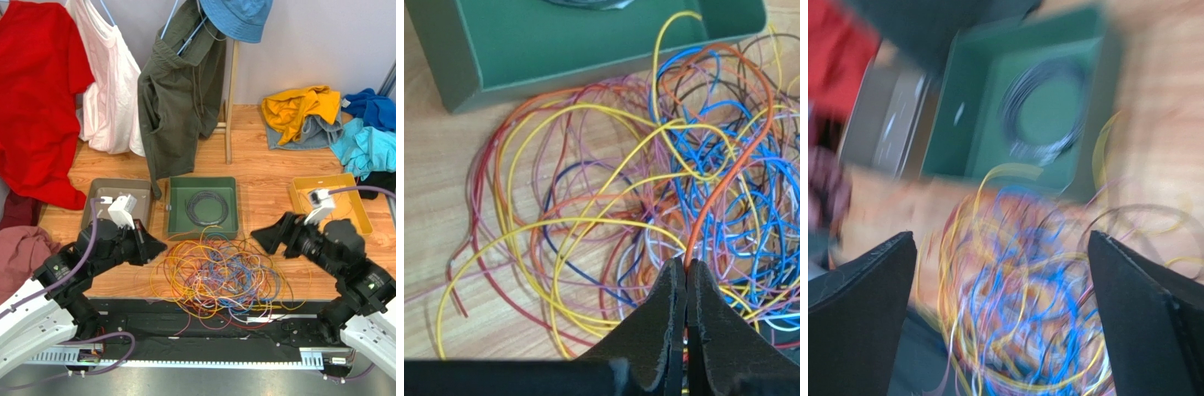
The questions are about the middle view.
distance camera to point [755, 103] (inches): 14.7
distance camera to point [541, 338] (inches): 11.3
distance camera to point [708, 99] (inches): 13.8
